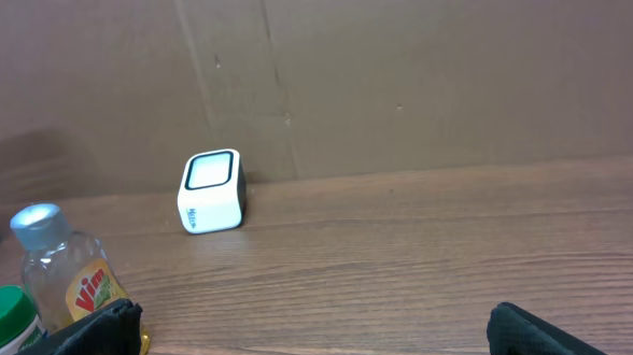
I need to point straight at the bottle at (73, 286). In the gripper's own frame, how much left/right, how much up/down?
Left 19.5 centimetres; down 10.7 centimetres.

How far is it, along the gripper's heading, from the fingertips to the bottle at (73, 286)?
14.1 centimetres.

